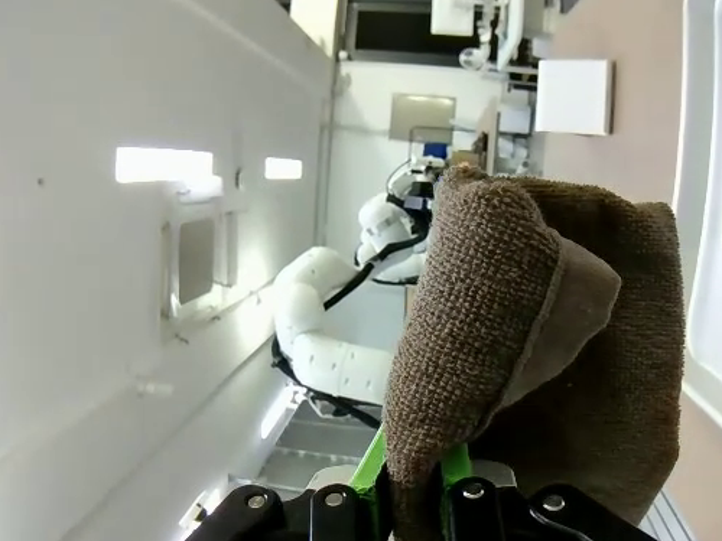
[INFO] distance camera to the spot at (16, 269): 1.81 m
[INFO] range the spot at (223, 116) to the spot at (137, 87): 1.06 m
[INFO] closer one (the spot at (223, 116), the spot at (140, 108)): the spot at (140, 108)
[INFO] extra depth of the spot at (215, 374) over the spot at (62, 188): 1.61 m
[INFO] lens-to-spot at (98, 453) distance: 2.31 m
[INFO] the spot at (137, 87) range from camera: 2.52 m
